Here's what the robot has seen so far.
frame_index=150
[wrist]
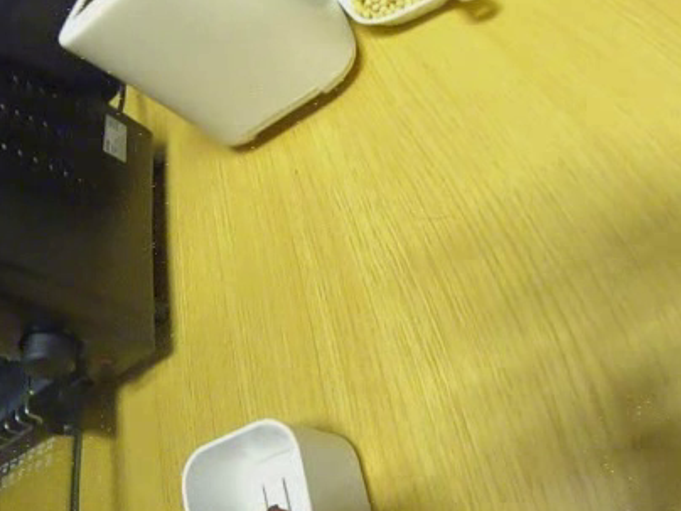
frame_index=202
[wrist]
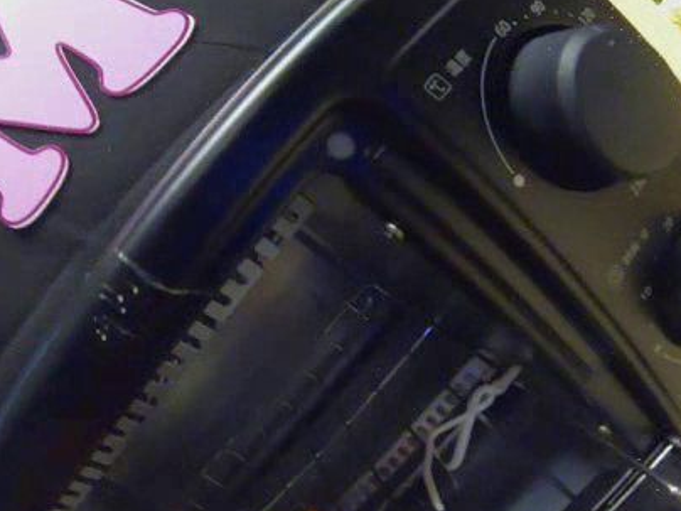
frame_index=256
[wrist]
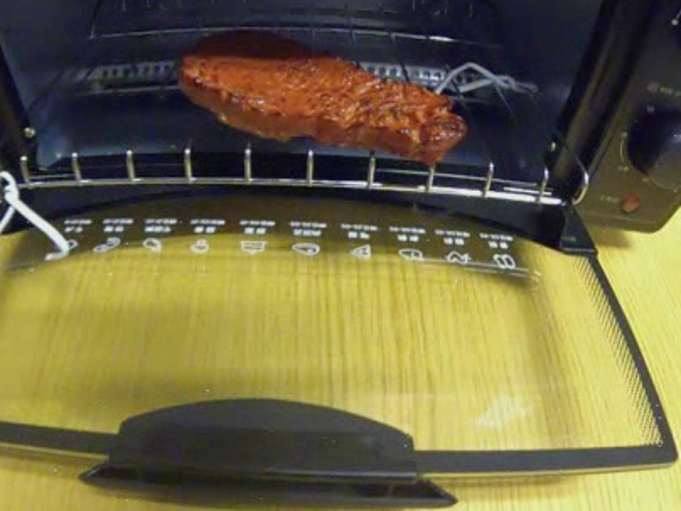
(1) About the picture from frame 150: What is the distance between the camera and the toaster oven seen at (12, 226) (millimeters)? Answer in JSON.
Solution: {"answer_mm": 271}
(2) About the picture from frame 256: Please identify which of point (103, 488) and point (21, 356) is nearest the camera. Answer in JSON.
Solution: {"answer": "point (103, 488)"}
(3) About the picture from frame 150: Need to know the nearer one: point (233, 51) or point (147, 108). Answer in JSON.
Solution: {"answer": "point (233, 51)"}
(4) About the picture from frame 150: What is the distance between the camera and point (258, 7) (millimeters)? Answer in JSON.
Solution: {"answer_mm": 287}
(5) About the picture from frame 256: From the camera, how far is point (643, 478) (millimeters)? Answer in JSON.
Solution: {"answer_mm": 182}
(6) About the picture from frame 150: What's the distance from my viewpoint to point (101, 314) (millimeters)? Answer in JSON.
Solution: {"answer_mm": 295}
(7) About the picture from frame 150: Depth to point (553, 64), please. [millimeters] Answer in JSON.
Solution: {"answer_mm": 256}
